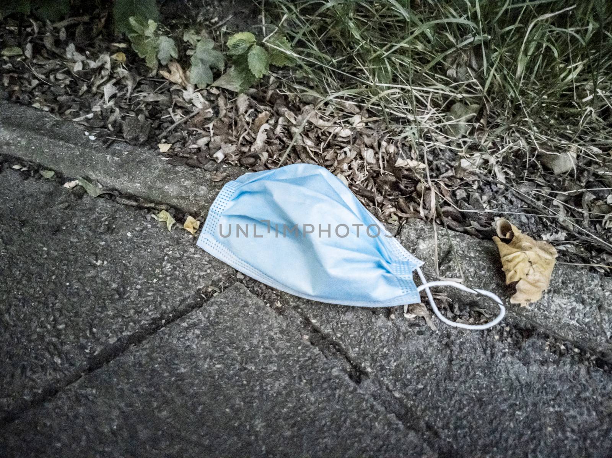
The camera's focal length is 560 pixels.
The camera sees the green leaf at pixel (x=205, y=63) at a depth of 51.4 centimetres.
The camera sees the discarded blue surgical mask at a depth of 40.4 centimetres.
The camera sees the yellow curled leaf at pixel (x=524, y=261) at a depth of 41.4 centimetres.
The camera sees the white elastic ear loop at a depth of 42.0 centimetres.
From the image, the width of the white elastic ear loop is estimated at 3.1 centimetres.
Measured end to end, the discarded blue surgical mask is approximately 23.1 centimetres.
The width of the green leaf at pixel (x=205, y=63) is 3.1 centimetres.
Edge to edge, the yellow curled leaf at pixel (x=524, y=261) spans 4.1 centimetres.
